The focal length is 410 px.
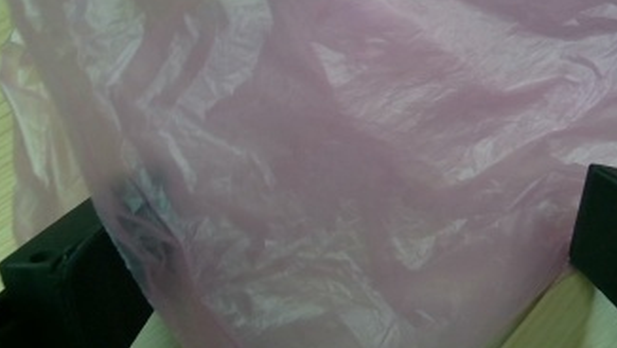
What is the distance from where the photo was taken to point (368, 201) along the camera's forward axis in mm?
90

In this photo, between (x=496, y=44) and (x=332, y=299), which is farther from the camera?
(x=496, y=44)

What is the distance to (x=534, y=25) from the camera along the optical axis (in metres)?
0.110

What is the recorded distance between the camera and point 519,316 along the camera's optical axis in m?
0.082

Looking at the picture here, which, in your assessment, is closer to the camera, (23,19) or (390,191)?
(390,191)

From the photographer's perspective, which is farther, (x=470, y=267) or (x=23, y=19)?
(x=23, y=19)

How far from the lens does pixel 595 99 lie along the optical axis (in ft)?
0.316

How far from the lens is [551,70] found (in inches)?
3.98

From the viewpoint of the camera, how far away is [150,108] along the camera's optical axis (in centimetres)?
10.4

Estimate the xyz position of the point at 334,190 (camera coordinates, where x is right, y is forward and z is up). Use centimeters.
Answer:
(0.6, 9.2, -0.4)

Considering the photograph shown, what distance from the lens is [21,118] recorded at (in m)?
0.110

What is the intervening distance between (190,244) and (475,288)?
6.1 cm

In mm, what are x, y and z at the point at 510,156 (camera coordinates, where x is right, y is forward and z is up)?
(47, 92, 4)

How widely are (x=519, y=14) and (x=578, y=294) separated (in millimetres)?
77

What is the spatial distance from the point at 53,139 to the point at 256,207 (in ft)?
0.177

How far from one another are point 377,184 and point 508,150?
32mm

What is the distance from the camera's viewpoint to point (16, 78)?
11.4 centimetres

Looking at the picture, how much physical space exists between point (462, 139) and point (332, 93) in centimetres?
3.4

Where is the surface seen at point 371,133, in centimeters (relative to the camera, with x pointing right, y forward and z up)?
(1.5, 9.7, 1.0)

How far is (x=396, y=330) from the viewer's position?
79mm

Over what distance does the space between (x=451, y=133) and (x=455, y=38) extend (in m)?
0.030
